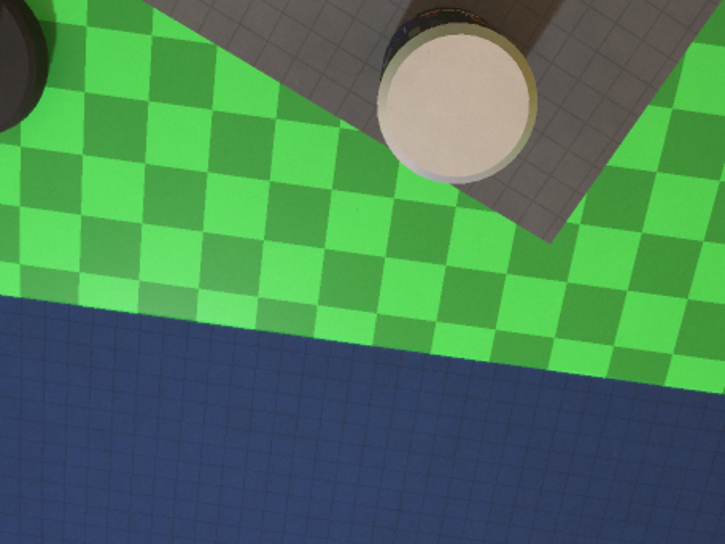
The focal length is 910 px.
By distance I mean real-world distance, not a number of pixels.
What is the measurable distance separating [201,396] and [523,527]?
0.543 m

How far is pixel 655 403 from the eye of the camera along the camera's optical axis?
1.342 metres

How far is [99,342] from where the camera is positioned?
52.93 inches

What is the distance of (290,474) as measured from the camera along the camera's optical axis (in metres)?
1.407

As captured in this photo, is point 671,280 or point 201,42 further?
point 671,280

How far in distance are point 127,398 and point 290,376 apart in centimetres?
25.1

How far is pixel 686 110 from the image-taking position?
0.486 meters

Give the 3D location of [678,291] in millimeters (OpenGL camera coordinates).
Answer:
(182, -11, -521)

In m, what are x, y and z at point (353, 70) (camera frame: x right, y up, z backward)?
(-0.005, 0.108, -0.486)

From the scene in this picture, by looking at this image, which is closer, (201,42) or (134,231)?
(201,42)

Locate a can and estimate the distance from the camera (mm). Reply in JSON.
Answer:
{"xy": [455, 97], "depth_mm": 368}

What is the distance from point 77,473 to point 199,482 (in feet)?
0.633

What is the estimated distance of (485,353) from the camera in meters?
0.539

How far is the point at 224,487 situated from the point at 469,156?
1.142 metres

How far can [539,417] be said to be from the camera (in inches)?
53.43

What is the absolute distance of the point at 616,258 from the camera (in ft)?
1.692

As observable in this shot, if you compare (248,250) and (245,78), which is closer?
(245,78)

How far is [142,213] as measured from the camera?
20.39 inches
